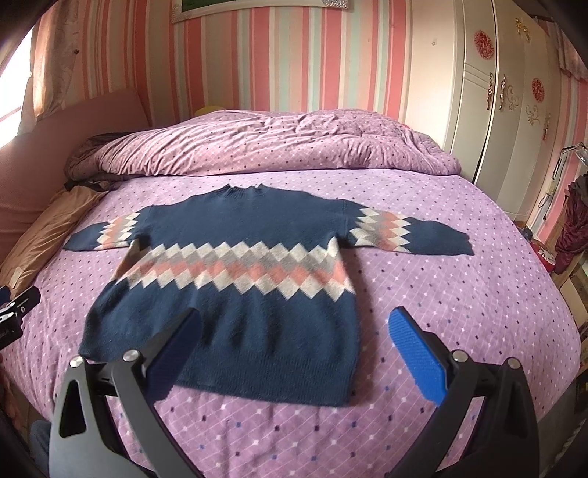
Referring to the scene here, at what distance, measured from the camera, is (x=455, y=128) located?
1.015 meters

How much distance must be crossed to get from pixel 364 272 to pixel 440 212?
0.412 m

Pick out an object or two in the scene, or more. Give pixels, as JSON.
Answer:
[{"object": "white wardrobe", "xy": [496, 110]}]

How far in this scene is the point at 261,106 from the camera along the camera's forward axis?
4.942 ft

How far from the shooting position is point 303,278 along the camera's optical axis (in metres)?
0.431

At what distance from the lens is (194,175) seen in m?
0.837

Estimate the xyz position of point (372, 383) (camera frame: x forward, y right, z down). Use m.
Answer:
(0.273, 0.114, 0.208)

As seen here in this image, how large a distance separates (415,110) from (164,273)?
1.857 m

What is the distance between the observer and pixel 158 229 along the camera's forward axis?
0.552m

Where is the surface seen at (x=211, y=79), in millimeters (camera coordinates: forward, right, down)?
(1322, -635, -1249)

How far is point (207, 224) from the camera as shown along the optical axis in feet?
1.856

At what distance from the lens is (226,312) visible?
363 mm

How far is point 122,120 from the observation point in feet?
3.731

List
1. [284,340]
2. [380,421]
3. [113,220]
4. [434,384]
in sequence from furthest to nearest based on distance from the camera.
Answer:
[113,220] → [284,340] → [380,421] → [434,384]

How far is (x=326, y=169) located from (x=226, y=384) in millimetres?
811

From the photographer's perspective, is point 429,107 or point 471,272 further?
point 429,107

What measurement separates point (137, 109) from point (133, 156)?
41.26 inches

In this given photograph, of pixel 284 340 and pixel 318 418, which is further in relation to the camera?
pixel 284 340
